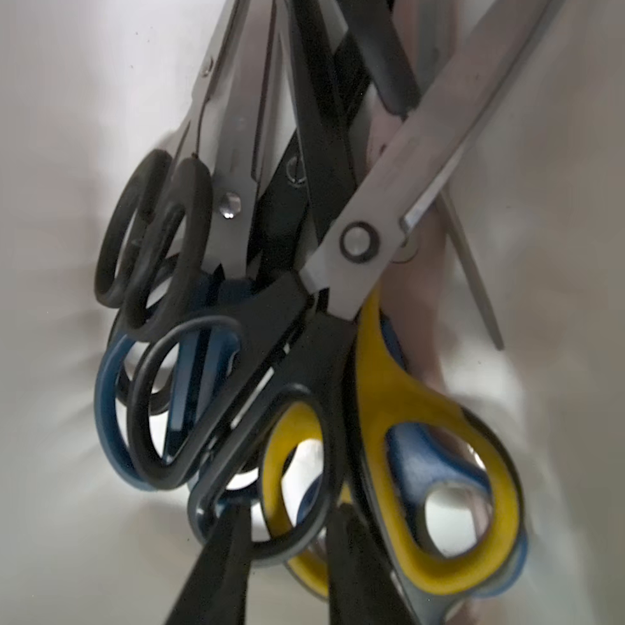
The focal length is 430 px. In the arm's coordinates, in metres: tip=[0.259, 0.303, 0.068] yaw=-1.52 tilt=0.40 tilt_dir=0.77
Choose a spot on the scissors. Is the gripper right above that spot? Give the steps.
Scissors: at (292, 325)
Where the gripper would land: (281, 526)
Error right in the image ≈ -0.001 m
Error up in the image ≈ 0.040 m
Image right, in the arm's axes = (cos(yaw), sin(yaw)) = (cos(-1.52), sin(-1.52)) = (0.051, -0.999)
Image up, in the arm's axes = (-sin(yaw), cos(yaw)) = (0.999, 0.051)
Move = error right × image right + error up × image up = -0.001 × (0.051, -0.999) + 0.040 × (0.999, 0.051) = (0.040, 0.003) m
Target = tip + move = (0.259, 0.303) + (0.040, 0.003) = (0.299, 0.306) m
Length of the move = √(0.040² + 0.003²) = 0.040 m
Lined up (within 0.02 m)? 0.040 ≥ 0.02, so no
